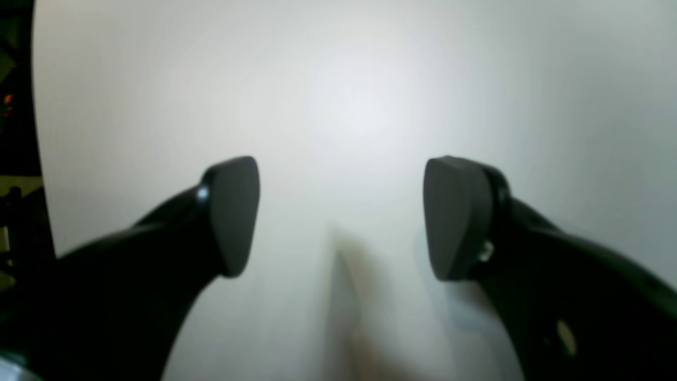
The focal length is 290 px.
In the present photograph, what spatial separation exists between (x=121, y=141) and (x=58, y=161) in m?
0.086

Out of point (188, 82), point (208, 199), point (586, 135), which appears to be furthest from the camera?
point (188, 82)

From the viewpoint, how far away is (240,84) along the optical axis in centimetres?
23.5

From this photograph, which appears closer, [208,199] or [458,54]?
[208,199]

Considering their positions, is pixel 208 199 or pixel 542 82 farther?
pixel 542 82

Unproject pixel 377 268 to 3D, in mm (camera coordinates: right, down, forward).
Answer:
(23, 52, 199)

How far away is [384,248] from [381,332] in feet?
0.186

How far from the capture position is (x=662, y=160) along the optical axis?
0.503ft

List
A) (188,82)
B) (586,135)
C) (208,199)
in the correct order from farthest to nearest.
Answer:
(188,82), (586,135), (208,199)

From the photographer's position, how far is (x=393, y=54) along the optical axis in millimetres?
203

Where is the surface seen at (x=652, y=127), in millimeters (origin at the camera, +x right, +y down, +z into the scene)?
(171, -37, 156)

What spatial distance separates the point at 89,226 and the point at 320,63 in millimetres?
262

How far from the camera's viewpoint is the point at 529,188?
173 millimetres

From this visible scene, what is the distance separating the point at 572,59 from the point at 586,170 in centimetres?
6.8

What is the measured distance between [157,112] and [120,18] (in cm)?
10.7

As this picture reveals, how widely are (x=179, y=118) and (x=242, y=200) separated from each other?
0.671 feet

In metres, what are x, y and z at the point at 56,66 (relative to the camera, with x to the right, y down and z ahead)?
(-0.300, -0.132, 0.294)

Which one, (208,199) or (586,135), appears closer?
(208,199)

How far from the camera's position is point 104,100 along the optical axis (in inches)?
10.63

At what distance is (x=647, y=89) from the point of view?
159mm

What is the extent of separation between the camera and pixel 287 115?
22.4 centimetres

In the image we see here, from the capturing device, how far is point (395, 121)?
0.656 ft

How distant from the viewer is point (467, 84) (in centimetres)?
18.8
